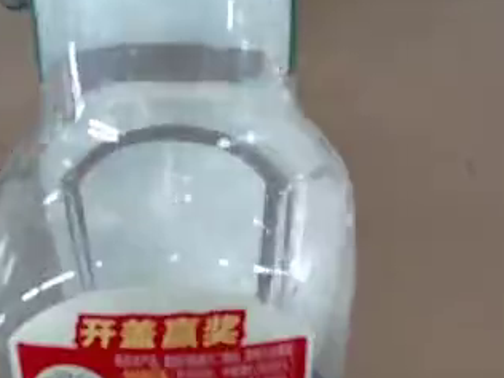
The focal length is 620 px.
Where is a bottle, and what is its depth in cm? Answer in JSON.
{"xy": [169, 259], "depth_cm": 10.0}
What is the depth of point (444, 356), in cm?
55.3
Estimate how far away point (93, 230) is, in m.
0.104
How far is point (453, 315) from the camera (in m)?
0.539
